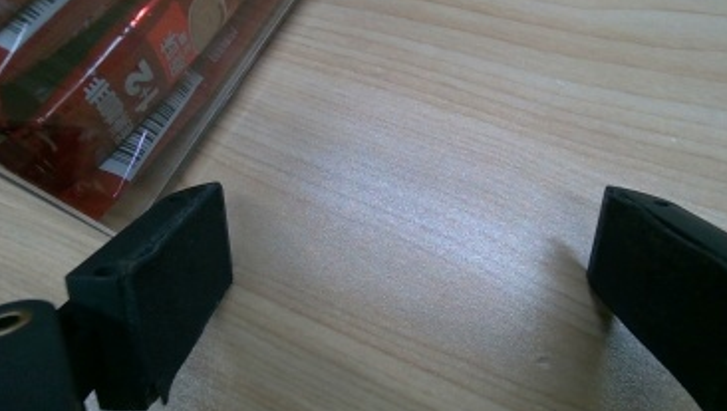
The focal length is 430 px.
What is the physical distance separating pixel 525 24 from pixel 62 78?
0.121 meters

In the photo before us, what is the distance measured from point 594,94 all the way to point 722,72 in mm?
40

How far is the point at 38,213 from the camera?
10.7cm

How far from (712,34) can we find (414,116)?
3.83 inches

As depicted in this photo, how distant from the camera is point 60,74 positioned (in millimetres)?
72

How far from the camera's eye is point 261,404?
0.089m

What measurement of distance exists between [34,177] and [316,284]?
0.057 metres

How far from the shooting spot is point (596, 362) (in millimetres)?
91

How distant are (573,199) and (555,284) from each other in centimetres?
2.3

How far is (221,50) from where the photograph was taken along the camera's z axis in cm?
11.0

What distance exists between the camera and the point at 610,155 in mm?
110

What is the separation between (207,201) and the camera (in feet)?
0.263

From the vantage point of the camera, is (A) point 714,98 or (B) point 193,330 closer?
(B) point 193,330

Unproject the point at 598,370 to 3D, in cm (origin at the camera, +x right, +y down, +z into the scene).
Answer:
(4.9, 3.5, 9.0)

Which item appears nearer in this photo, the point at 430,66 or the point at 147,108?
the point at 147,108

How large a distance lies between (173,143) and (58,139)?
3.2cm

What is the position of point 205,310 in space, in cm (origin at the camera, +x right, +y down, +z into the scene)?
(-2.9, 1.9, 8.0)

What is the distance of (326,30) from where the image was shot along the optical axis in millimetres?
130

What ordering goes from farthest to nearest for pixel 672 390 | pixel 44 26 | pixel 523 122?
pixel 523 122, pixel 672 390, pixel 44 26

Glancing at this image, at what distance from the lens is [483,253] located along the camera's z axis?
0.330 ft

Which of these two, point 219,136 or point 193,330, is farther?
point 219,136

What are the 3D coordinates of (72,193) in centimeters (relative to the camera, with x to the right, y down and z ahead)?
(-5.7, -0.2, 8.5)

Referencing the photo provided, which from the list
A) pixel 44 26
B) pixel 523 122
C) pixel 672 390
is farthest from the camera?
pixel 523 122
